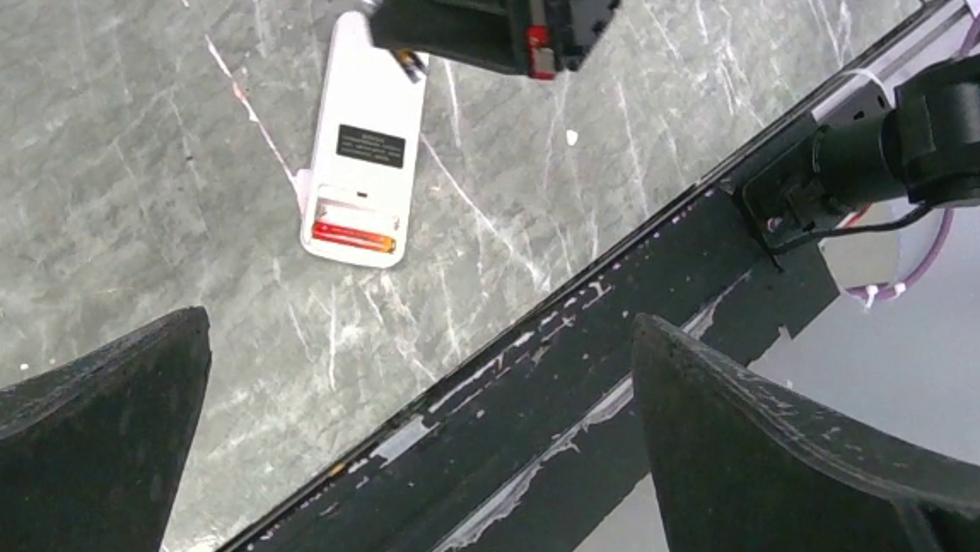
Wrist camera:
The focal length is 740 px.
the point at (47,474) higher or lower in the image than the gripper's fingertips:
lower
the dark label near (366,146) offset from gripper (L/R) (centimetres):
left: 4
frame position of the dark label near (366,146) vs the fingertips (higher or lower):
higher
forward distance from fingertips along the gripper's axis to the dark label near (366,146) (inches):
8
